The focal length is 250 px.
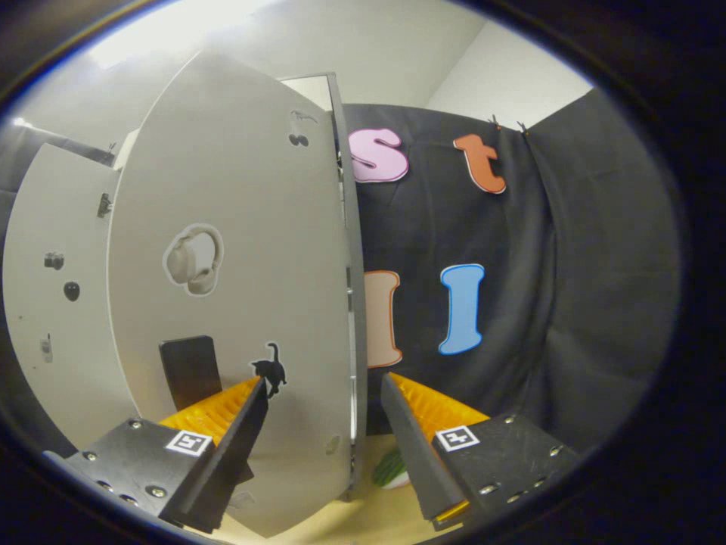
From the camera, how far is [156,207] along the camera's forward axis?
0.317 ft

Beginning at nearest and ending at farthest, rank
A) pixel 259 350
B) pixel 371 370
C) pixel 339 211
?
1. pixel 259 350
2. pixel 339 211
3. pixel 371 370

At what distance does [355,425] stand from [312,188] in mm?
370

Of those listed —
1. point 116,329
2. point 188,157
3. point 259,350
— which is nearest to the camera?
point 116,329

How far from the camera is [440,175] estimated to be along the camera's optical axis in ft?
2.310

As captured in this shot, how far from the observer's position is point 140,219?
0.284 feet

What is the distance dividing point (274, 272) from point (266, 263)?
0.011 meters

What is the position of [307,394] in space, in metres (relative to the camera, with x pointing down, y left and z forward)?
(0.142, 0.052, 0.215)

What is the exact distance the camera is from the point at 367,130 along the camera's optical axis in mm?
683

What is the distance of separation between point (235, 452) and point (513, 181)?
1.016 m

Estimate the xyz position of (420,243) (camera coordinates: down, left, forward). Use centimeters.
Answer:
(-9.6, -17.2, 69.8)

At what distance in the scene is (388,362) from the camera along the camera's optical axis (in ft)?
2.268

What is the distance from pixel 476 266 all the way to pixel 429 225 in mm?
206

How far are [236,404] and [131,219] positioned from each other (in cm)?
12.4

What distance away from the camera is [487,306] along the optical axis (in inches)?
28.08

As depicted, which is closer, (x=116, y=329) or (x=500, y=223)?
(x=116, y=329)

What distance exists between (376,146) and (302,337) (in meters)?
0.711

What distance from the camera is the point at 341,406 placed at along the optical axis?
0.274 m

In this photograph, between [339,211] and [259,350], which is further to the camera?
[339,211]

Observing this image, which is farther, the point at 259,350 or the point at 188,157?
the point at 259,350

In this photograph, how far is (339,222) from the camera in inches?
11.67

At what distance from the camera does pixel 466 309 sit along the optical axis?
71.1 cm

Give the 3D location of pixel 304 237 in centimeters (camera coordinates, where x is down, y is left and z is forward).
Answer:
(-4.0, 5.7, 23.3)
